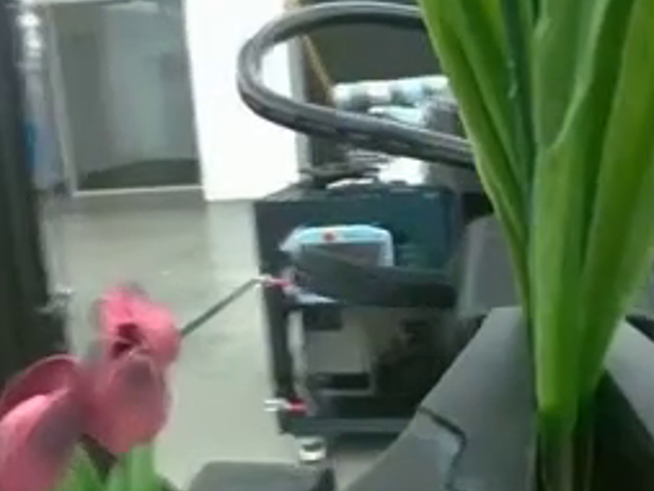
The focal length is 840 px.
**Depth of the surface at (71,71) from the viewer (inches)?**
approx. 220.9in

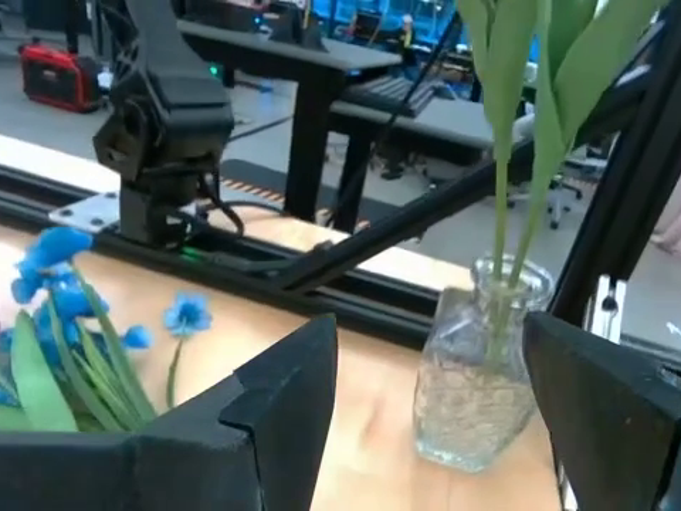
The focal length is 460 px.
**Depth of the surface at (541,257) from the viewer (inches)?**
approx. 104.8in

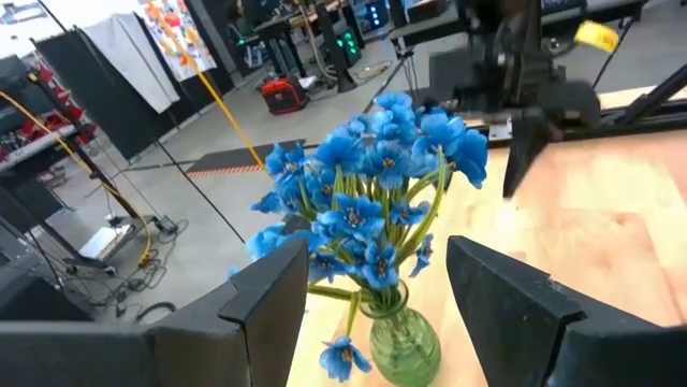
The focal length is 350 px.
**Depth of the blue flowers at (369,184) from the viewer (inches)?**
approx. 9.2in

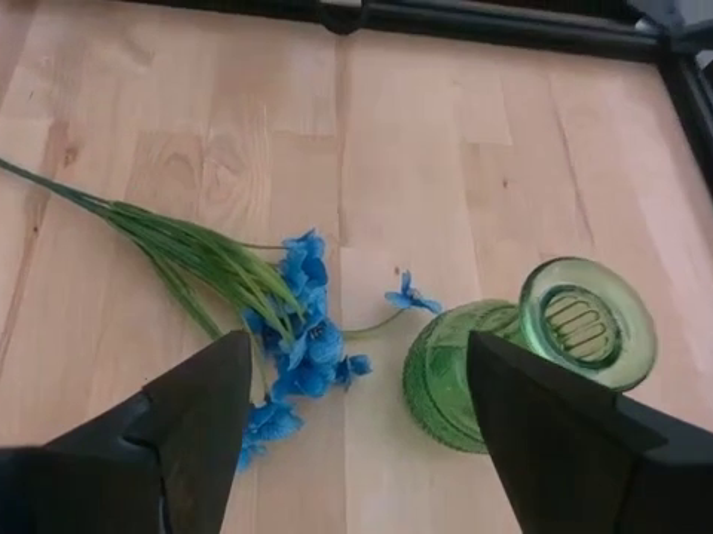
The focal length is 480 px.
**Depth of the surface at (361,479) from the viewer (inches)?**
approx. 10.1in

